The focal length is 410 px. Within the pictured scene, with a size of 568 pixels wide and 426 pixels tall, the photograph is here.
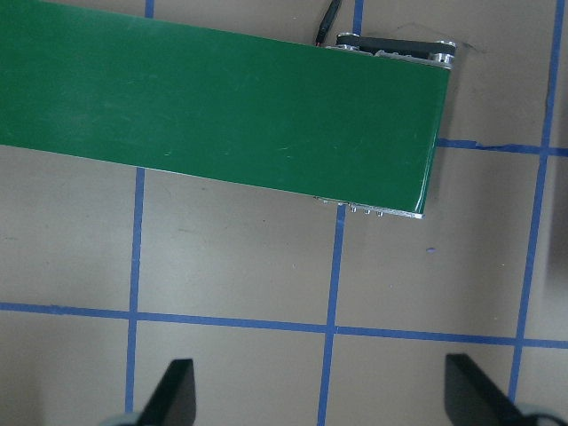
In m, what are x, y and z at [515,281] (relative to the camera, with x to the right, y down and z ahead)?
(0.280, 0.089, 0.508)

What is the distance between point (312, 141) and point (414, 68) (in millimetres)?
126

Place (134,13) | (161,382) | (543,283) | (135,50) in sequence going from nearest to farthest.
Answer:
1. (161,382)
2. (135,50)
3. (134,13)
4. (543,283)

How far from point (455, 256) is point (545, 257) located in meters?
0.112

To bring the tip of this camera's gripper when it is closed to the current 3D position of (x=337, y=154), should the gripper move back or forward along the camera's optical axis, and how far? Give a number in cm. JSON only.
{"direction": "forward", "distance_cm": 26.4}

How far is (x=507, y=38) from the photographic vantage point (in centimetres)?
48.2

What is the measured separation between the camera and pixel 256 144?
42.1 centimetres

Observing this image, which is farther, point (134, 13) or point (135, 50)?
point (134, 13)

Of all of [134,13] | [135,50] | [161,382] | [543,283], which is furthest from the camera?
[543,283]

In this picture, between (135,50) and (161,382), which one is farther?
(135,50)

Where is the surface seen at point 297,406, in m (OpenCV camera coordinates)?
(0.011, 0.248, 0.519)

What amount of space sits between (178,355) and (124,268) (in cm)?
12.7

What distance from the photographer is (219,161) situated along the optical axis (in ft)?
1.381

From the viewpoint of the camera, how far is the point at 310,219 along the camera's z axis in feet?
1.635

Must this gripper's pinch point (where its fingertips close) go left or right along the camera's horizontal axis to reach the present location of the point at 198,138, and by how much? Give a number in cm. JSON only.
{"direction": "left", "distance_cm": 10.4}

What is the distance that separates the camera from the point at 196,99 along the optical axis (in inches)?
16.45

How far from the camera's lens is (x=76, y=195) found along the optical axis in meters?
0.493

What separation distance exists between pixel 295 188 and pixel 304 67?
0.124 m

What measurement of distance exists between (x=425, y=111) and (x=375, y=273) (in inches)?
7.92

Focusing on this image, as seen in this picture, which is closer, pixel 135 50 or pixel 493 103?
pixel 135 50

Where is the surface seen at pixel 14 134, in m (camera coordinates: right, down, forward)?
(-0.281, -0.078, 0.417)

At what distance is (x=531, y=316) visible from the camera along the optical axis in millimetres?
512

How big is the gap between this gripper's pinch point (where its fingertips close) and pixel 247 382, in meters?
0.394

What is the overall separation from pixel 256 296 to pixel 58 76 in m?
0.324

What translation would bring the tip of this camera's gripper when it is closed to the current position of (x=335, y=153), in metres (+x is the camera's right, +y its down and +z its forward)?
(0.036, -0.119, 0.264)

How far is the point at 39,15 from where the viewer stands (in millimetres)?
412

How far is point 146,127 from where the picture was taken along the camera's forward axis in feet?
1.372
